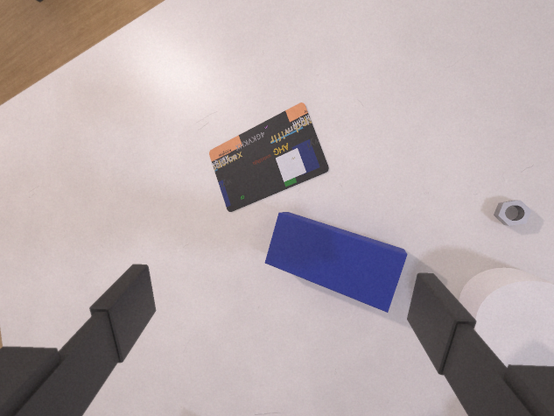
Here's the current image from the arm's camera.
Query: Estimate the true distance between the nut at pixel (x=521, y=215) and the cap at pixel (x=515, y=315). I need it in cm. No need to be exact. Write numbers in words.
Result: Five centimetres.
Query: In terms of depth, which comes first from the camera: the card at pixel (x=269, y=158) or the cap at pixel (x=515, y=315)?
Result: The cap.
Query: Distance of the block at pixel (x=337, y=259) relative to the card at pixel (x=269, y=158)? I need it in cm. No need to be exact. Write numbers in words.
Result: Nine centimetres.
Query: From where this photo was taken, how far away is the block at pixel (x=337, y=259)? I need it in cm. No need to be exact. Write numbers in words.
Result: Sixteen centimetres.
Query: What distance is there between the spot at (x=494, y=186) and the spot at (x=331, y=233)? I need it in cm. No need to be exact. Write numbers in words.
Result: Ten centimetres.
Query: Check the photo: how much farther is the spot at (x=160, y=296) than the spot at (x=305, y=123)? I need it in cm. No need to be exact. Write numbers in words.
Result: Five centimetres.
Query: Depth to the spot at (x=519, y=84), please. I need it in cm. No need to be exact. Write numbers in words.
Result: Fifteen centimetres.
Query: Quick one: depth of the nut at pixel (x=521, y=215)? I need it in cm. No need to be exact. Write numbers in words.
Result: Fourteen centimetres.
